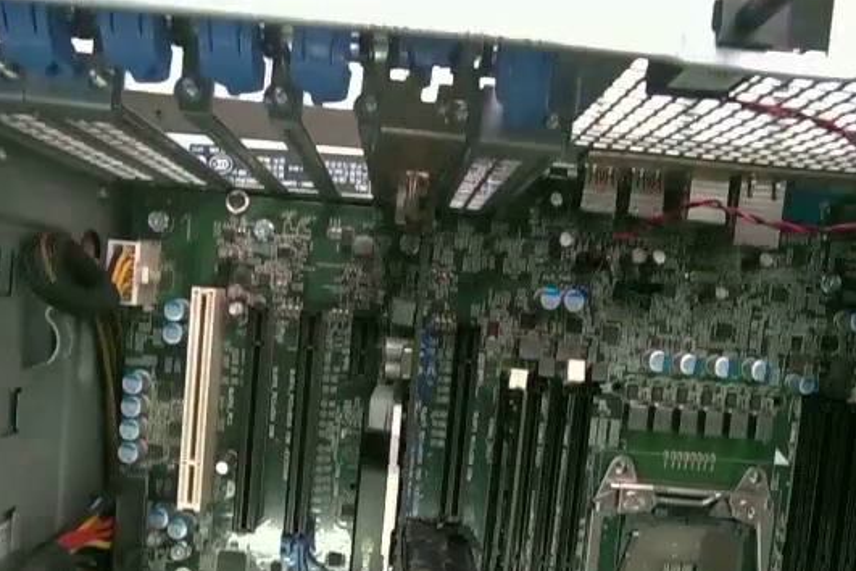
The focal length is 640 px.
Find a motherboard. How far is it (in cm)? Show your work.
Location: (576, 391)
Endpoints: (123, 408), (800, 418)
Span in pixels = √((800 − 123)² + (418 − 408)²) = 677 px
Physical span ≈ 27.2 cm
Distance = focal length × physical span / span in pixels = 640 × 27.2 / 677 = 25.7 cm
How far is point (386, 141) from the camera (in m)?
0.15
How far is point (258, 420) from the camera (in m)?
0.25
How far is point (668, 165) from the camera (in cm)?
22.2
